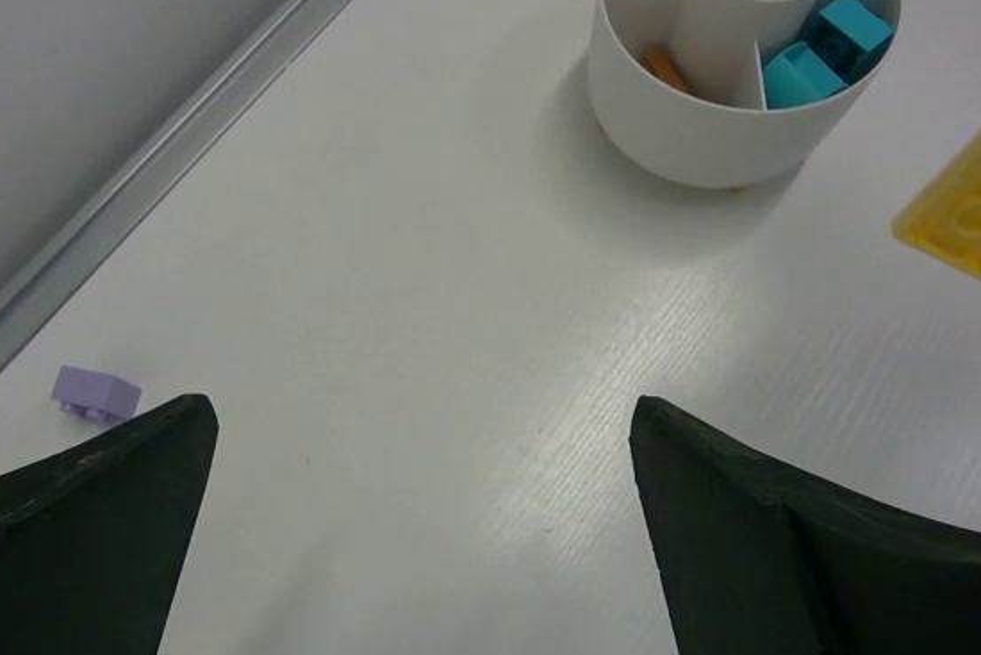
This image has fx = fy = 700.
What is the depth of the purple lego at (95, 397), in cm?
36.5
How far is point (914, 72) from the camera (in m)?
0.427
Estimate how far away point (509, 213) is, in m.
0.416
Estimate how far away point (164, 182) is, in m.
0.456
